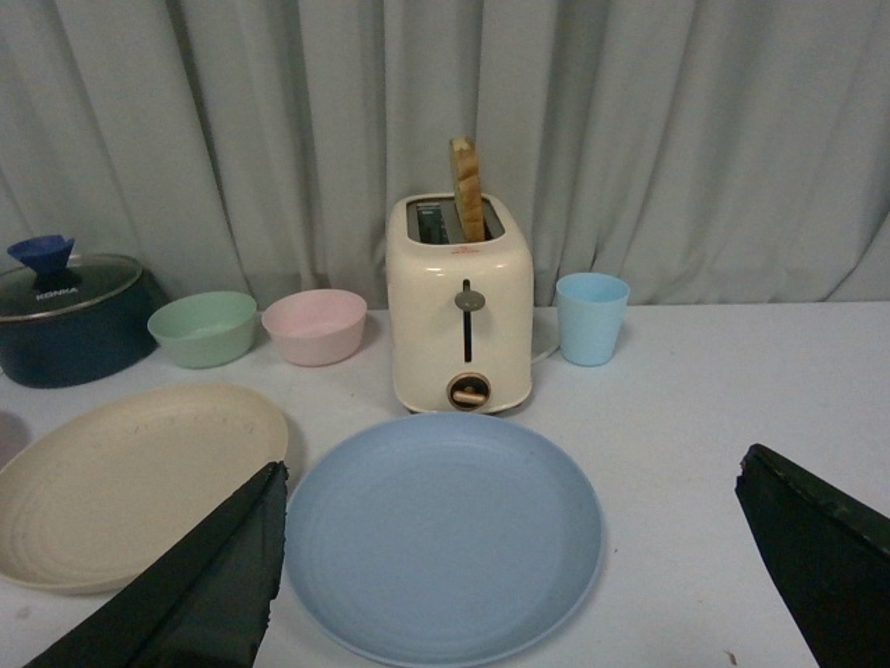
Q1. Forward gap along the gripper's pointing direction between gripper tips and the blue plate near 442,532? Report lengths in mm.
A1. roughly 207 mm

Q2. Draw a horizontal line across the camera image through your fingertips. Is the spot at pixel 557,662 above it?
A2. no

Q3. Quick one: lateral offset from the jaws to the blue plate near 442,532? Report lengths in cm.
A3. left 1.1 cm

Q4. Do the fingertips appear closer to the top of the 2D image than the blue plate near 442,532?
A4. yes

